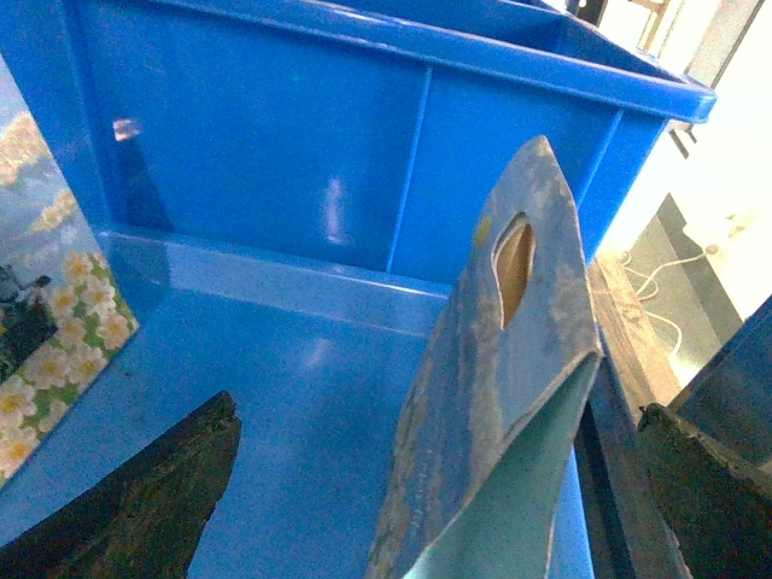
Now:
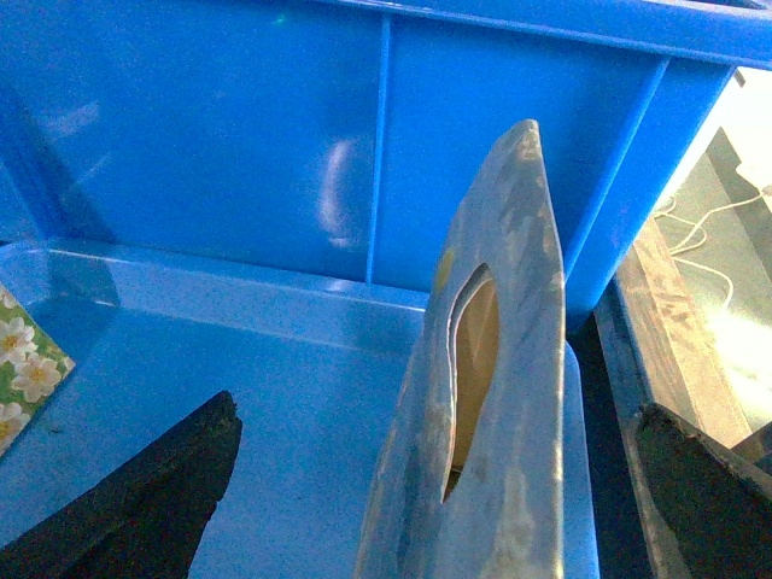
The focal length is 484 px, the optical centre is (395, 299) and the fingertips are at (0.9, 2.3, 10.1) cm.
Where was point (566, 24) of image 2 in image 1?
[555, 81]
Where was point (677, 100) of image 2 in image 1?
[627, 142]
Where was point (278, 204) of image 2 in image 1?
[319, 203]
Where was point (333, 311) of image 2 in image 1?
[358, 294]
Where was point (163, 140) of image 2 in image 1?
[228, 143]
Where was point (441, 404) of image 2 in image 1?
[491, 298]
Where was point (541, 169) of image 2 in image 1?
[553, 159]
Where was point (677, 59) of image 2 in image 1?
[628, 111]
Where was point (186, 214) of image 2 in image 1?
[238, 207]
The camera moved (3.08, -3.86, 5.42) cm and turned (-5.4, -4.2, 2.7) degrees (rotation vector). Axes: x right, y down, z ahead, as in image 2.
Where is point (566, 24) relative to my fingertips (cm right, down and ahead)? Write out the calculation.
Match in image 1: (555, 81)
Lens distortion: small
Corrected for the turn = (555, 81) rotated by (5.4, 4.2, -2.7) degrees = (592, 7)
Shift in x = 592 − 566 = 26 px
Pixels from centre = 592 − 395 = 197 px
Depth = (focal length × move right − pixels from centre × move ahead) / shift = (484 × 3.08 − 197 × 5.42) / 26 = (1490.72 − 1067.74) / 26 = 422.98 / 26 = 16.3 cm
Right of the camera = (x − centre x) × depth / focal length = (566 − 395) × 16.3 / 484 = 5.8 cm
Down from the camera = (y − centre y) × depth / focal length = (24 − 299) × 16.3 / 484 = -9.3 cm
Offset = (right, down, depth) − fingertips = (5.8, -9.3, 16.3) − (0.9, 2.3, 10.1) = (4.9, -11.6, 6.2) cm
Is that point where the fingertips would close? no
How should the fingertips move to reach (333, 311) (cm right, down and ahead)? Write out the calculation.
Match in image 1: (358, 294)
Lens distortion: small
Corrected for the turn = (358, 294) rotated by (5.4, 4.2, -2.7) degrees = (392, 249)
Shift in y = 249 − 311 = -62 px
Pixels from centre = 249 − 299 = -50 px
Depth = (focal length × move down − pixels from centre × move ahead) / shift = (484 × (-3.86) − (-50) × 5.42) / (-62) = (-1868.24 − (-271)) / (-62) = -1597.24 / (-62) = 25.8 cm
Right of the camera = (x − centre x) × depth / focal length = (333 − 395) × 25.8 / 484 = -3.3 cm
Down from the camera = (y − centre y) × depth / focal length = (311 − 299) × 25.8 / 484 = 0.6 cm
Offset = (right, down, depth) − fingertips = (-3.3, 0.6, 25.8) − (0.9, 2.3, 10.1) = (-4.2, -1.7, 15.7) cm
Is that point where the fingertips would close? no
